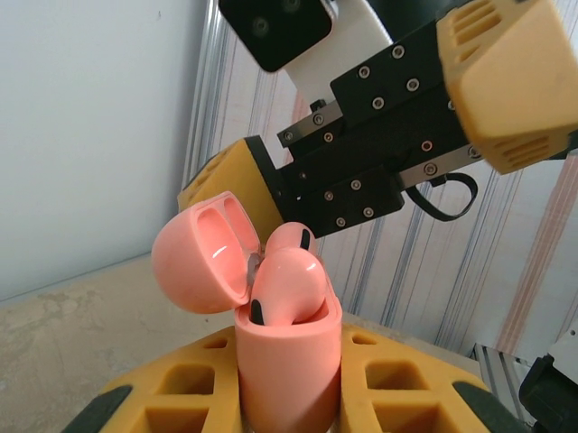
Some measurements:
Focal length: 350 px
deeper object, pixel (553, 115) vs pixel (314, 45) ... pixel (314, 45)
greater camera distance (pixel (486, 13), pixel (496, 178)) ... pixel (496, 178)
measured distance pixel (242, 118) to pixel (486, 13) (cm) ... 78.0
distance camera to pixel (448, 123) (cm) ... 14.9
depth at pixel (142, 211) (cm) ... 87.9
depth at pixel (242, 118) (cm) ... 84.5
